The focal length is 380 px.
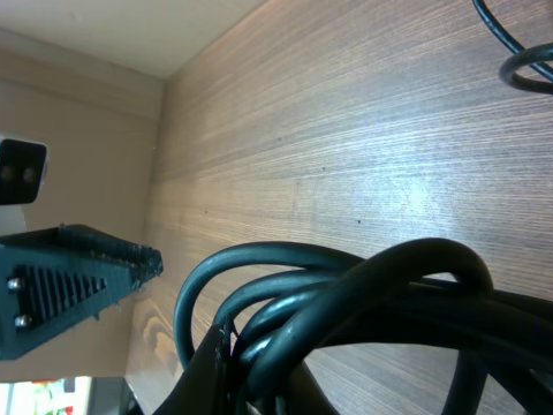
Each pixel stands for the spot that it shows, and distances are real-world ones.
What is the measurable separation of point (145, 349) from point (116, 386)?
1.685m

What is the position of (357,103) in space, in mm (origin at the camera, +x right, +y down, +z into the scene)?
(82, -107, 388)

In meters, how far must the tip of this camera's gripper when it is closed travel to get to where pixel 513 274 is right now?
0.227

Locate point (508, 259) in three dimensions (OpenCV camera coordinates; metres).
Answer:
(0.154, 0.035, 0.257)

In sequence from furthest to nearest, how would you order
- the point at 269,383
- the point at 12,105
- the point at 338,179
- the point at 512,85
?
the point at 12,105
the point at 338,179
the point at 512,85
the point at 269,383

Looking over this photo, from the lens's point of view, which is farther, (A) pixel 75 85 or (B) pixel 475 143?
(A) pixel 75 85

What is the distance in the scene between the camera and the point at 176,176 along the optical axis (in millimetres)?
806

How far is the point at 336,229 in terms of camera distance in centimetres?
38.9

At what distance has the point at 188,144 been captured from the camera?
769 mm

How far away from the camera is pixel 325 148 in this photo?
420 millimetres

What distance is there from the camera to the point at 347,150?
391 millimetres

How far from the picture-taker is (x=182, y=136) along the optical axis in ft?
2.631

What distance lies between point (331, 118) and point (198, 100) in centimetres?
41.5

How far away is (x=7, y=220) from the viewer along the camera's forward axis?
228mm

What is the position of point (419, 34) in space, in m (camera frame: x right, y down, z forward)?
(0.126, -0.153, 0.337)

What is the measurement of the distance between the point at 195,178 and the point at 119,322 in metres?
0.480

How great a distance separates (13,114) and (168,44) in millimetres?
392

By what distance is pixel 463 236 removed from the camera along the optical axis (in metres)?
0.283

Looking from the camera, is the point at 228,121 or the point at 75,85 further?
the point at 75,85

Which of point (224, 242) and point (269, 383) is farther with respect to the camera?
point (224, 242)

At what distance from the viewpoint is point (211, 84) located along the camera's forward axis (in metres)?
0.709

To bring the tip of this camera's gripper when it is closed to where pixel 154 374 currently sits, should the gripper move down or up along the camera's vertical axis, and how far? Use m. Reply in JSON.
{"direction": "down", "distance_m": 0.318}

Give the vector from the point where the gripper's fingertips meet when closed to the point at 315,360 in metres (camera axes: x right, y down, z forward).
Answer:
(0.046, 0.124, 0.296)

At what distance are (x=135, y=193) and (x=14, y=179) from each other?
75.7cm

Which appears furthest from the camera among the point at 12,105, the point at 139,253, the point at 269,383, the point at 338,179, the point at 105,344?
the point at 105,344

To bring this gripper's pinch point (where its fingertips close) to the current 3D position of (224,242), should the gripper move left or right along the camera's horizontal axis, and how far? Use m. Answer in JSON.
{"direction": "left", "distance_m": 0.076}

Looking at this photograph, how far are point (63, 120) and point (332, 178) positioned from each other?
2.431ft
